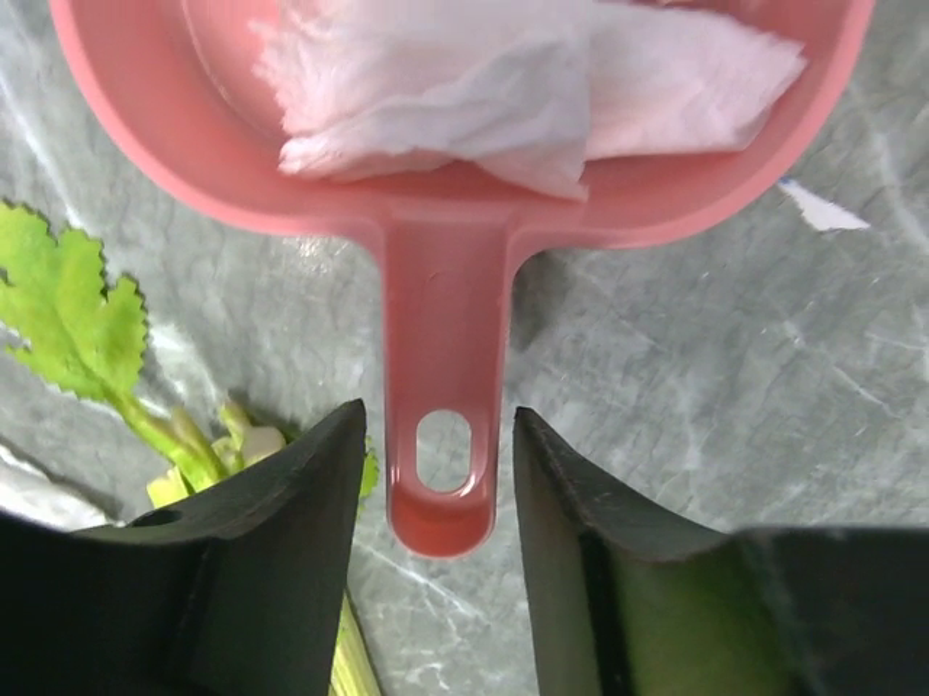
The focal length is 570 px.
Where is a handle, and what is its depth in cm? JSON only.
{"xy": [446, 274], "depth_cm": 11.6}
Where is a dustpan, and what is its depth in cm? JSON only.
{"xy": [160, 65], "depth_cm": 11.4}
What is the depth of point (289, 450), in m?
0.11
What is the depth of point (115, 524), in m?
0.21
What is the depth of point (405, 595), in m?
0.23
